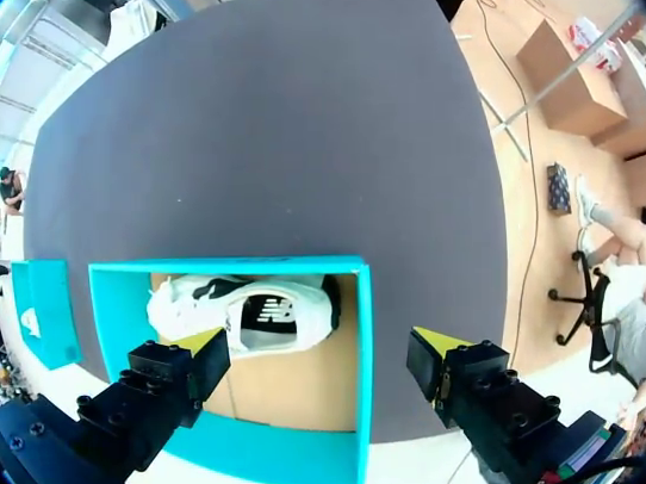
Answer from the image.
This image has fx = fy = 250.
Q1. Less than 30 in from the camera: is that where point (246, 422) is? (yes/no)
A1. Yes.

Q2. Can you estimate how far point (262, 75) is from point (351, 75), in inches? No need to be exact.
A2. Approximately 6 in.

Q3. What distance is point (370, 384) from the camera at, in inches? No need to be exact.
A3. Approximately 8 in.

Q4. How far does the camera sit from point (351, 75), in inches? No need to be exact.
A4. Approximately 13 in.

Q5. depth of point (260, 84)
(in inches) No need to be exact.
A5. Approximately 14 in.

